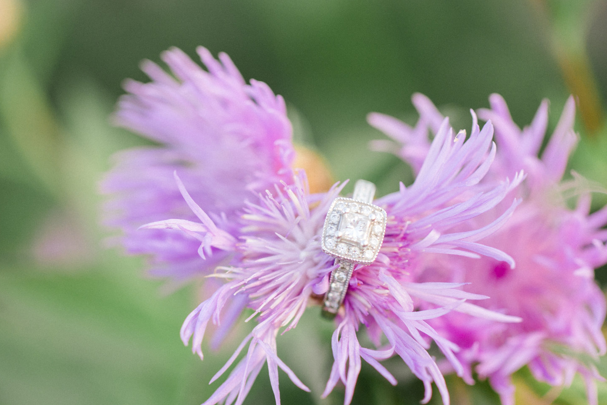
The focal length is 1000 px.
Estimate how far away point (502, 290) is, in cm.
15.7
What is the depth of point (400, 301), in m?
0.133
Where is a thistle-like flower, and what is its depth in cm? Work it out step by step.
Location: (372, 291)
Edge pixels: (183, 338), (511, 209)
Apparent span = √((511 − 183)² + (338 − 209)²) = 352 px
True span ≈ 4.8 cm
Depth = focal length × true span / apparent span = 1000 × 4.8 / 352 = 13.6 cm
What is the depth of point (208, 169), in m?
0.154
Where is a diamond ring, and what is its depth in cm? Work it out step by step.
Location: (351, 239)
Edge pixels: (330, 315), (368, 181)
Apparent span = √((368 − 330)² + (315 − 181)²) = 139 px
True span ≈ 1.8 cm
Depth = focal length × true span / apparent span = 1000 × 1.8 / 139 = 12.9 cm
